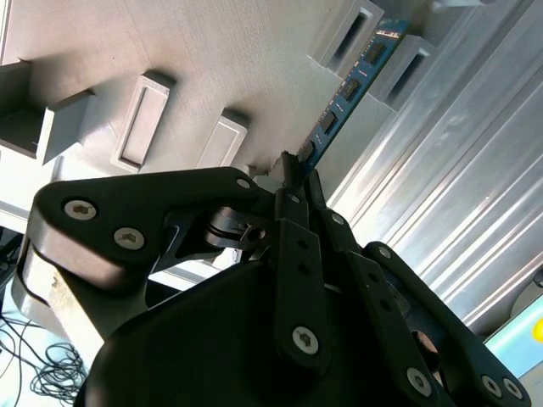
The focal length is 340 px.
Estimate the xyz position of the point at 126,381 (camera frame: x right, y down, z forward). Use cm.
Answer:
(-2.3, 2.9, 5.3)

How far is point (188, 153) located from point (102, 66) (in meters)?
0.07

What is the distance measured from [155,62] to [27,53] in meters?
0.07

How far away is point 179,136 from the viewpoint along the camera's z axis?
207 mm

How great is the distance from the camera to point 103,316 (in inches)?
2.73

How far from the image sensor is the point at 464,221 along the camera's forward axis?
0.25 metres

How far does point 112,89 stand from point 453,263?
0.913 ft

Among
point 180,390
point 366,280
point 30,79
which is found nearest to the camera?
point 180,390

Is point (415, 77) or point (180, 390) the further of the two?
point (415, 77)

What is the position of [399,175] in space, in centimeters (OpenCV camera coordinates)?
(8.9, -1.7, 23.1)

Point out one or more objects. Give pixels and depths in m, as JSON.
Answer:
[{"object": "grey holder plate", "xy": [196, 60], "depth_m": 0.185}]

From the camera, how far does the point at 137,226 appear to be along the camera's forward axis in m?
0.08

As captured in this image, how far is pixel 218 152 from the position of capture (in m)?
0.20

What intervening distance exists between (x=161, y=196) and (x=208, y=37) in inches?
4.77

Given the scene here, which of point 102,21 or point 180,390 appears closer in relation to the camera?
point 180,390

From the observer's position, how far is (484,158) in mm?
226

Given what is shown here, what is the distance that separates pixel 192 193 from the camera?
0.335ft

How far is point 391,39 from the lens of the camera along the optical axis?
137mm
